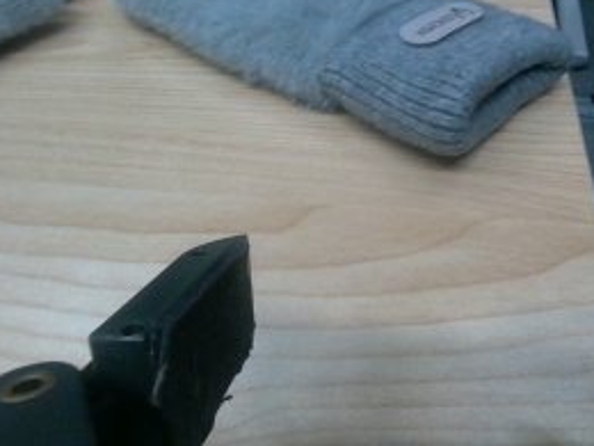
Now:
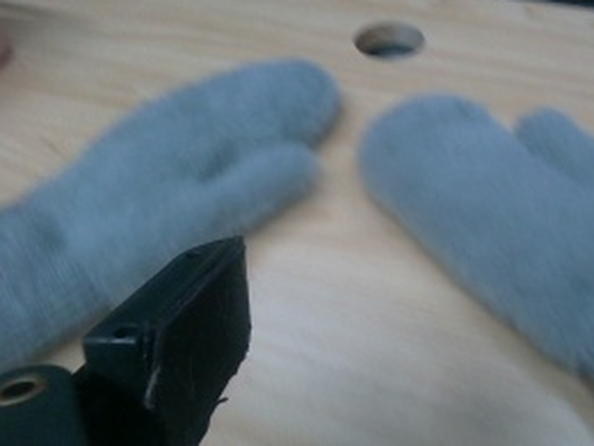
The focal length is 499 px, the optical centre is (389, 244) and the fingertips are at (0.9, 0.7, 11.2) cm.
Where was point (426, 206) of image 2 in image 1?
out of view
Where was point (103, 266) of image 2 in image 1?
out of view
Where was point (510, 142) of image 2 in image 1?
out of view
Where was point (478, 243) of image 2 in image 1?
[217, 5]
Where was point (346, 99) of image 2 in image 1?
out of view
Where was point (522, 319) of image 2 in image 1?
[264, 62]
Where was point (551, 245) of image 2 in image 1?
out of view
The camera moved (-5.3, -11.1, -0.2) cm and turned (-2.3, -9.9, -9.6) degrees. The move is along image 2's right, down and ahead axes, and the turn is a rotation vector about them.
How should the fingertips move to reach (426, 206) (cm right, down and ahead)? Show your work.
In image 1: out of view, so can't triangulate
Depth ≈ 22.0 cm
Right of the camera = (x − centre x) × depth / focal length = (426 − 389) × 22.0 / 499 = 1.6 cm
Down from the camera = (y − centre y) × depth / focal length = (206 − 244) × 22.0 / 499 = -1.7 cm
From the fingertips = (right, down, depth) − fingertips = (1.6, -1.7, 22.0) − (0.9, 0.7, 11.2) = (0.7, -2.4, 10.8) cm
Between the fingers? no
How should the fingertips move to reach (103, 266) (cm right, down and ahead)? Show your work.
In image 1: out of view, so can't triangulate
Depth ≈ 20.0 cm
Right of the camera = (x − centre x) × depth / focal length = (103 − 389) × 20.0 / 499 = -11.5 cm
Down from the camera = (y − centre y) × depth / focal length = (266 − 244) × 20.0 / 499 = 0.9 cm
From the fingertips = (right, down, depth) − fingertips = (-11.5, 0.9, 20.0) − (0.9, 0.7, 11.2) = (-12.4, 0.2, 8.8) cm
Between the fingers? no
